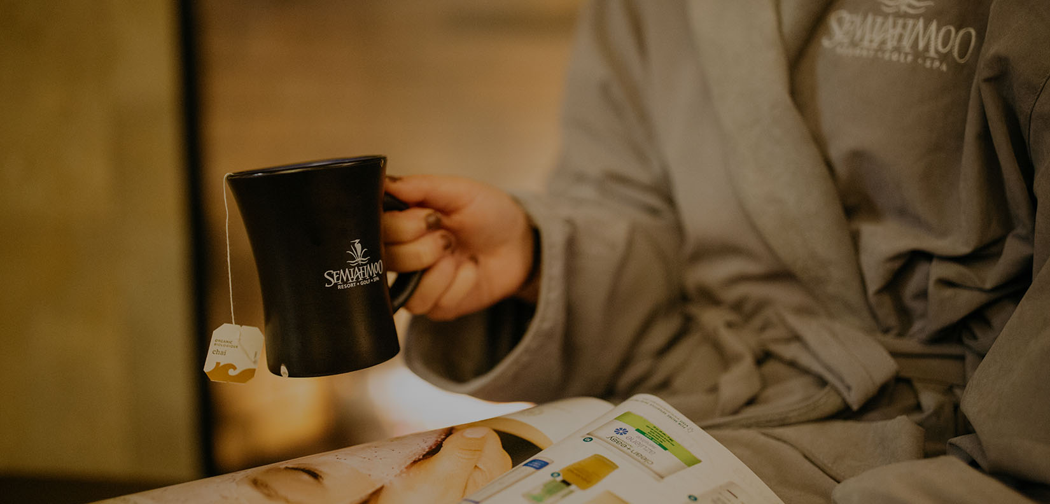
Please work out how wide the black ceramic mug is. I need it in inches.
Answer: 3.0 inches
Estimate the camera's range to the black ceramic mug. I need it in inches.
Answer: 13.4 inches
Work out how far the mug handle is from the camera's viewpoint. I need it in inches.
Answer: 16.7 inches
